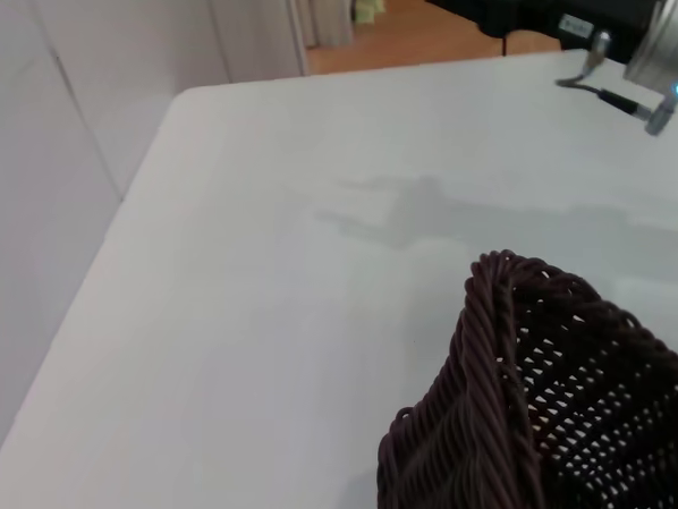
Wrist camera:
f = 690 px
point column 35, row 170 range from camera ... 0.53m
point column 106, row 312 depth from viewpoint ... 0.57m
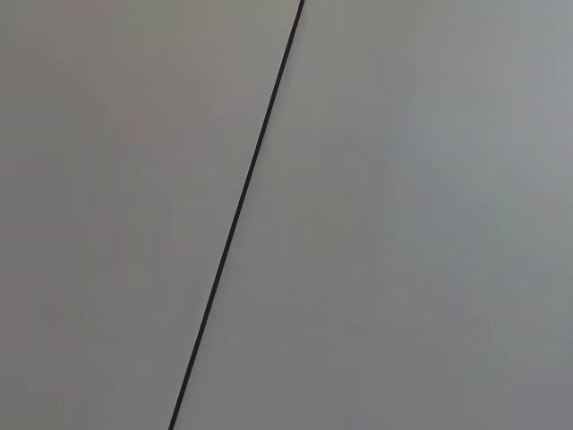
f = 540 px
point column 340, row 258 range from camera ... 0.52m
point column 431, row 123 depth from viewpoint ... 0.56m
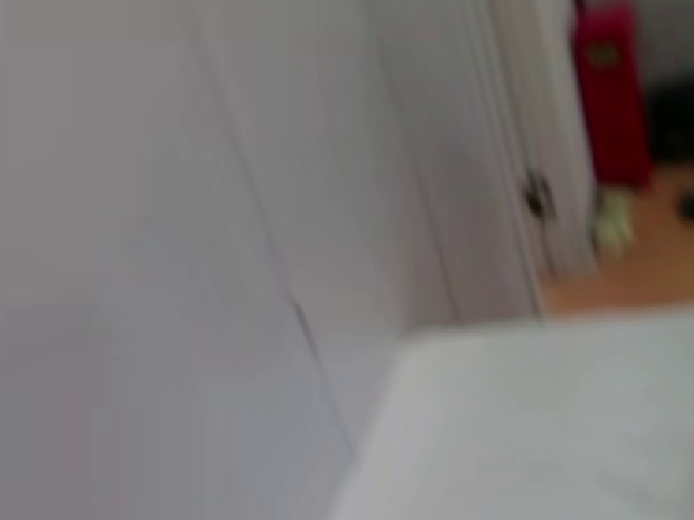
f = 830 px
point column 37, row 440 range from camera ... 0.33m
point column 280, row 124 depth from viewpoint ... 0.56m
